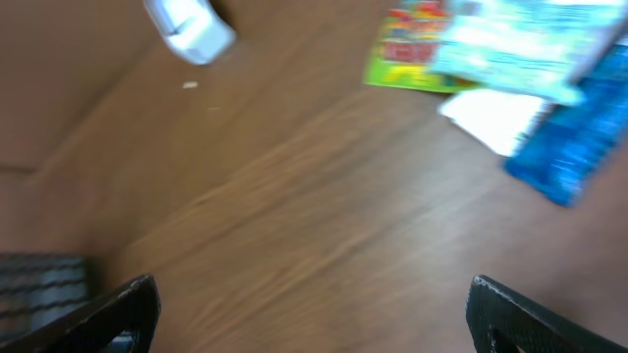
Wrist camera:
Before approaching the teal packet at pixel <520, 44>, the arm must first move 17 centimeters to the right and 6 centimeters up.
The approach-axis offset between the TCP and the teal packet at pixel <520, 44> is 21 centimeters.
